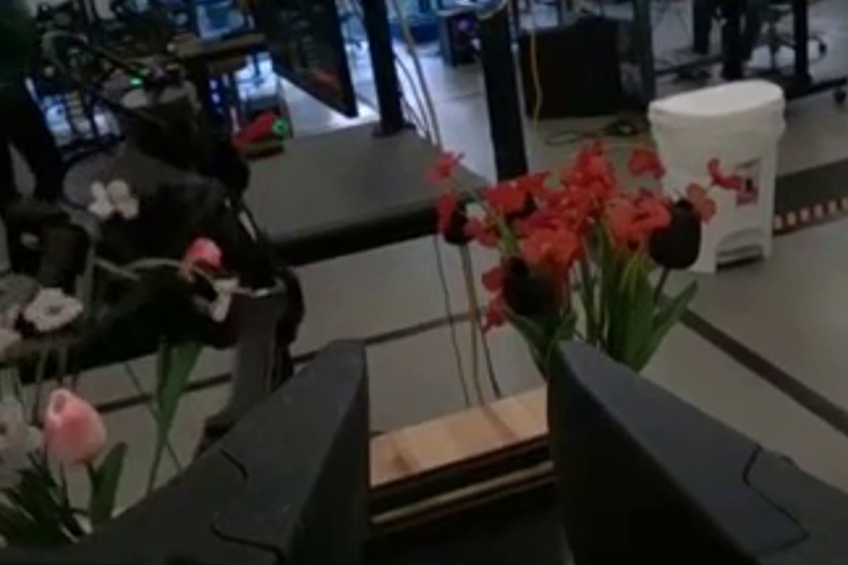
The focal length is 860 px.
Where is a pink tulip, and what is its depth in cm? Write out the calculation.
Position in the image: (71, 422)
Edge pixels: (74, 393), (74, 464)
Span in pixels = 464 - 393 = 71 px
Real span: about 3.9 cm
Distance = focal length * real span / span in pixels = 860 * 3.9 / 71 = 47.2 cm
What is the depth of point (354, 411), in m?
0.09
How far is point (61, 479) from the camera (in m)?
0.52
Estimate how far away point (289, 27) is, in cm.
137.6
